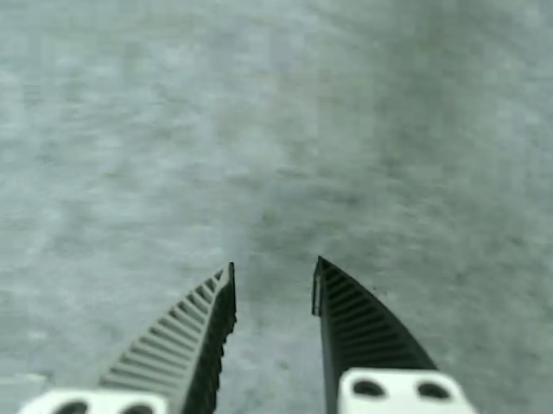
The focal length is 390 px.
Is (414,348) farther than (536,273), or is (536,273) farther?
(536,273)

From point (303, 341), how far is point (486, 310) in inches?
2.71

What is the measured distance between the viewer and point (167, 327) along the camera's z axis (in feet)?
0.30

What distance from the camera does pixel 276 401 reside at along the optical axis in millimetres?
146

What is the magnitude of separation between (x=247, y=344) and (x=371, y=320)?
2.49 inches

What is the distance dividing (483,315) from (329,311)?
0.274 feet

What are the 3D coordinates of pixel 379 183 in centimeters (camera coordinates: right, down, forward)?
(3.8, -0.7, 13.4)

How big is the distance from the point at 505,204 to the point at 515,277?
1.10 inches

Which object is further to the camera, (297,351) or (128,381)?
(297,351)

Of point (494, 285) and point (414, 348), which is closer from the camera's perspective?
point (414, 348)

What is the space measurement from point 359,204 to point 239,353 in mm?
68

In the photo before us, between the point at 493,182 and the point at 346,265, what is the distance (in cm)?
6.1

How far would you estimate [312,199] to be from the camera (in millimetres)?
136

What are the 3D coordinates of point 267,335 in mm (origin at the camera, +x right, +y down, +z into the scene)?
(0, 47, 140)

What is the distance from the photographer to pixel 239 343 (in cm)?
14.1

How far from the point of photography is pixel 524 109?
141 millimetres

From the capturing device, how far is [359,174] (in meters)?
0.13

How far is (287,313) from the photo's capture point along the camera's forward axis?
14.0 centimetres

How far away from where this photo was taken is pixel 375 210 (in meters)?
0.14

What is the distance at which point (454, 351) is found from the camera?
0.14 m

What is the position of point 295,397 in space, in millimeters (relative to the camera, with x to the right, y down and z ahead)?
(10, 72, 145)
